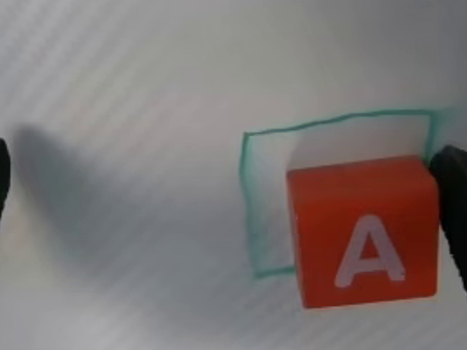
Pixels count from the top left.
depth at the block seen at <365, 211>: 11.7 centimetres
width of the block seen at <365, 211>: 3.0 centimetres
